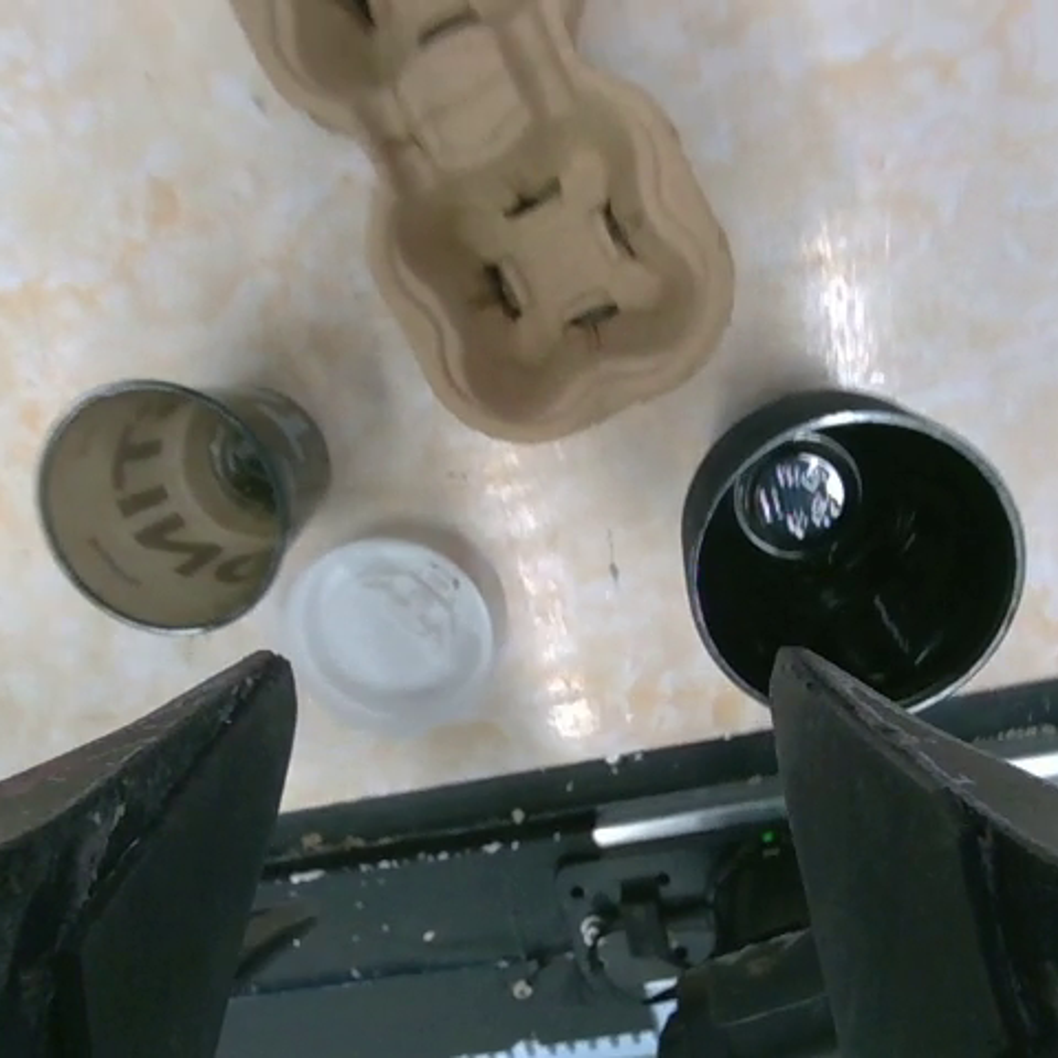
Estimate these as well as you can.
Q: Can you estimate how wide the brown coffee cup at (162,503) actually is in mm? A rough figure will do. Tell me briefly.
A: The brown coffee cup at (162,503): about 91 mm.
Q: Find the depth of the black cup at (854,541). Measure in mm. A rough figure will do. Tell me briefly.
A: The camera is 342 mm from the black cup at (854,541).
Q: Now find how far the brown coffee cup at (162,503) is from the black cup at (854,541). Measure in mm. A rough figure will do. Tell me briefly.
A: About 270 mm.
